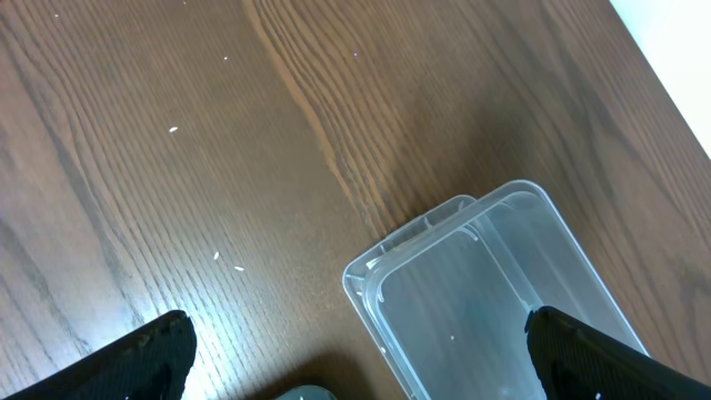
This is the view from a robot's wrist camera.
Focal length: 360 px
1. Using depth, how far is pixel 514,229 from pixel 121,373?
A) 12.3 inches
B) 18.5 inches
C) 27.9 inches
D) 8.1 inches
A)
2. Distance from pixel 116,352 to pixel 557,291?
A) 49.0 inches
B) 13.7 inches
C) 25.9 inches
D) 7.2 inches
B)
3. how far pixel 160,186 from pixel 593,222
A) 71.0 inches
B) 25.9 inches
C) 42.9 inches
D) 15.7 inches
D)
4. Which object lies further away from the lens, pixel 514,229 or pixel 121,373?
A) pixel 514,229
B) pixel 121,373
A)
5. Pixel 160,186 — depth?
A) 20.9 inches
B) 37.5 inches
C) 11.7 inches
C)
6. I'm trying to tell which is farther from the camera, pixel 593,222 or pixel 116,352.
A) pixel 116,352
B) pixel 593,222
B)
